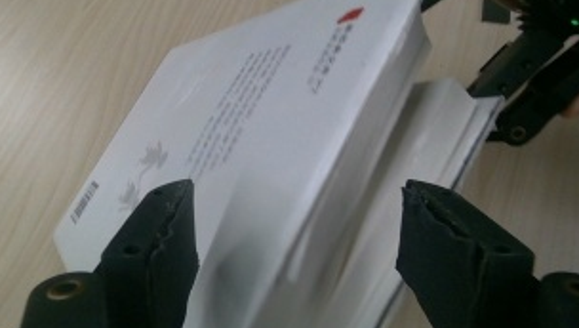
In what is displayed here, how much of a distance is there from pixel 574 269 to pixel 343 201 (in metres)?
0.204

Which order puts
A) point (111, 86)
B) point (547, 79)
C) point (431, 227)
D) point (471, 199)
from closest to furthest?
1. point (431, 227)
2. point (547, 79)
3. point (471, 199)
4. point (111, 86)

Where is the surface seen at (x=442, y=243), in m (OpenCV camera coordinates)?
(0.030, 0.016, 0.084)

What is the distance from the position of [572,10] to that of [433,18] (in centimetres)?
20.1

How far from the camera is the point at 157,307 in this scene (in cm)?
7.1

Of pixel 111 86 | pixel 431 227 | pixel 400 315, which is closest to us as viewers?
pixel 431 227

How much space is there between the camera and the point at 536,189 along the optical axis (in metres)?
0.277

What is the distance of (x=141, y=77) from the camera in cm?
33.5

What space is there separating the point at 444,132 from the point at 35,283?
27.0 centimetres

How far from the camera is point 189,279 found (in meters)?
0.090

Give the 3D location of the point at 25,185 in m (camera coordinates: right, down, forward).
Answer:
(-0.200, 0.016, 0.298)

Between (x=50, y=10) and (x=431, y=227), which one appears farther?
(x=50, y=10)

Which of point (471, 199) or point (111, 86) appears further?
point (111, 86)

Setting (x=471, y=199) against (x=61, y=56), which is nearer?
(x=471, y=199)

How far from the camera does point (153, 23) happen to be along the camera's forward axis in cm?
35.9

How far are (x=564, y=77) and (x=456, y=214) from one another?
108 mm

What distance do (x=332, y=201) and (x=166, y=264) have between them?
0.200ft

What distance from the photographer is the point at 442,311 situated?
0.082 meters

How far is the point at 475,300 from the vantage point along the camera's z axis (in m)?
0.073

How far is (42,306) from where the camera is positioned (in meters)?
0.059

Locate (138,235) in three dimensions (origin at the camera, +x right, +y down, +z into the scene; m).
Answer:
(-0.029, 0.014, 0.076)

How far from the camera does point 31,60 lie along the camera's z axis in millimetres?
351

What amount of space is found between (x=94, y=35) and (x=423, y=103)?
1.008ft
